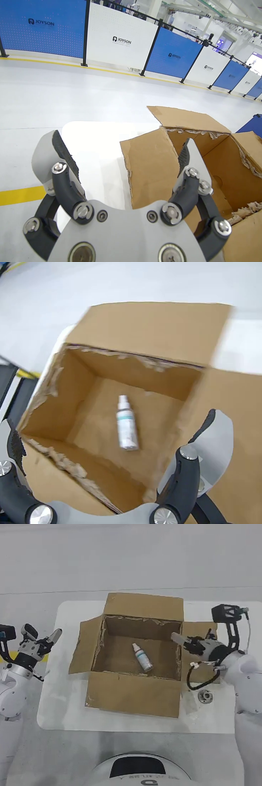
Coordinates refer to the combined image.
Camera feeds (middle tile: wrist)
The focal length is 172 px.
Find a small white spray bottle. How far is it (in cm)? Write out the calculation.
Location: (126, 428)
Edges: (123, 395), (129, 450)
Size in the image = sqrt((129 - 123)^2 + (450 - 395)^2) = 55 px
Real size: about 12.8 cm
Distance from the camera = focal length * real size / size in the image = 172 * 12.8 / 55 = 40.0 cm
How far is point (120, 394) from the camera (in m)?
0.457
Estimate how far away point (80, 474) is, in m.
0.282
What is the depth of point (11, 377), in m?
1.376
